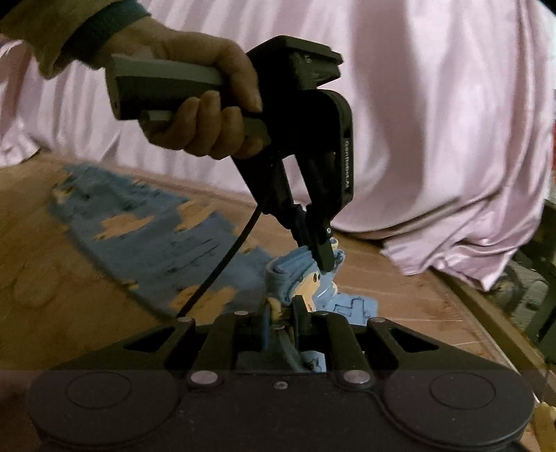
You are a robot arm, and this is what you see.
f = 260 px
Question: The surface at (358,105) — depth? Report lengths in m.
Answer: 0.452 metres

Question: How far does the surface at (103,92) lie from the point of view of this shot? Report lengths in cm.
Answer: 41.3 centimetres

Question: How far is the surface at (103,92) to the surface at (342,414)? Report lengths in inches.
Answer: 25.7 inches

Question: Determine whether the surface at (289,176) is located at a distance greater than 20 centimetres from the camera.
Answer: yes

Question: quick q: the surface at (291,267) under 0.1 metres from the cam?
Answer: no

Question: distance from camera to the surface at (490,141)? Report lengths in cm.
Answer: 39.8 centimetres

